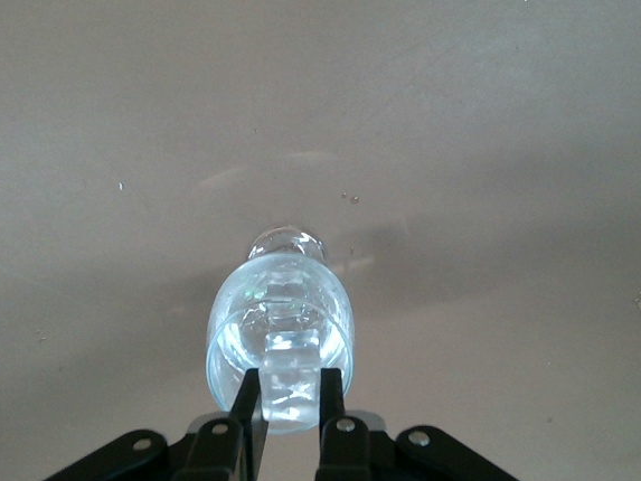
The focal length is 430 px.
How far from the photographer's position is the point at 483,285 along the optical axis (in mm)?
394

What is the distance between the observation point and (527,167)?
14.87 inches

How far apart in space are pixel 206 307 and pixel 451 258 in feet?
0.729

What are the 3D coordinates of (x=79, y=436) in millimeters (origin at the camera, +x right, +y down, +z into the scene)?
(-221, 181, 398)

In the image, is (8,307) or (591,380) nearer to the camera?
(8,307)

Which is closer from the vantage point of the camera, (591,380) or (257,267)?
(257,267)

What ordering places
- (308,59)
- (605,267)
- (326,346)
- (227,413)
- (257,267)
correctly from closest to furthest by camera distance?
(227,413)
(326,346)
(257,267)
(308,59)
(605,267)

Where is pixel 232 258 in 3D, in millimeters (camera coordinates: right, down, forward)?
(-77, 16, 377)

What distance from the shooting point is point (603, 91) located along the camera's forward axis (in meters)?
0.370

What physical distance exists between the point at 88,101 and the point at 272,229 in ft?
0.599

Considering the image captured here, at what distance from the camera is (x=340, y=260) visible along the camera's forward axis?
382mm

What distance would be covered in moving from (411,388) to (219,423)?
1.059ft

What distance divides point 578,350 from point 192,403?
366 millimetres

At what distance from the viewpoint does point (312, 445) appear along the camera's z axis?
0.411m

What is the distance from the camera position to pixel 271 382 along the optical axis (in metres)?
0.159

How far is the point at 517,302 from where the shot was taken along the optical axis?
0.398 metres

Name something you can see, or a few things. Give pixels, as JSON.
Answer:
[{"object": "glass bowl", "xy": [233, 333]}, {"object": "small clear ice cube", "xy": [292, 380]}]

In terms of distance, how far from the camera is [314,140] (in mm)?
365
